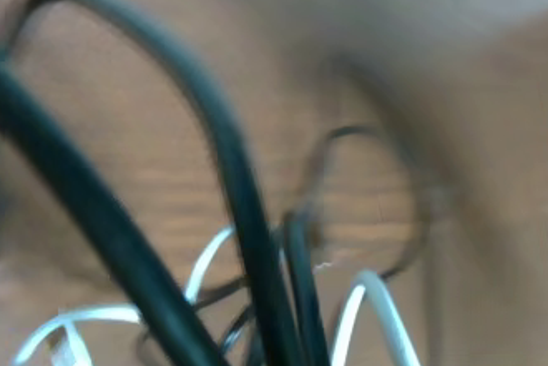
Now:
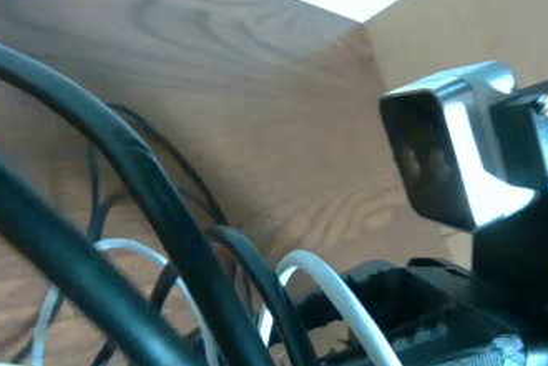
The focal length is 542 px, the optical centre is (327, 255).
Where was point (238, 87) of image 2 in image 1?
[444, 49]
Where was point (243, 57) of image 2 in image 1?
[452, 20]
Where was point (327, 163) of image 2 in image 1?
[514, 139]
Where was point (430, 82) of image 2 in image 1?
moved
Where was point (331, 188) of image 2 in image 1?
[514, 165]
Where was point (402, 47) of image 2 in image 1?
out of view
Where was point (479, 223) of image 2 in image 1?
out of view
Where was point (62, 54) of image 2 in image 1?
out of view
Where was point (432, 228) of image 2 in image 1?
out of view
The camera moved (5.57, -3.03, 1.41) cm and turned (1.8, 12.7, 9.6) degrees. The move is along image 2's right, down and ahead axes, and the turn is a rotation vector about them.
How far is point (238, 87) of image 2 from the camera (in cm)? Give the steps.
Same point in image 1: (444, 49)
Lens distortion: small
Without the rotation = (444, 49) rotated by (-1.8, -12.7, -9.6) degrees = (289, 65)
Disparity in x = 289 - 238 = 51 px
Pixels from centre = 289 - 327 = -38 px
Depth = (focal length * move right - pixels from centre * move ahead) / disparity = (542 * 5.57 - (-38) * 1.41) / 51 = (3018.94 - (-53.58)) / 51 = 3072.52 / 51 = 60.2 cm
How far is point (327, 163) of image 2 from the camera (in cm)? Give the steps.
Same point in image 1: (514, 139)
Lens distortion: small
Without the rotation = (514, 139) rotated by (-1.8, -12.7, -9.6) degrees = (368, 143)
Disparity in x = 368 - 327 = 41 px
Pixels from centre = 368 - 327 = 41 px
Depth = (focal length * move right - pixels from centre * move ahead) / disparity = (542 * 5.57 - 41 * 1.41) / 41 = (3018.94 - 57.81) / 41 = 2961.13 / 41 = 72.2 cm
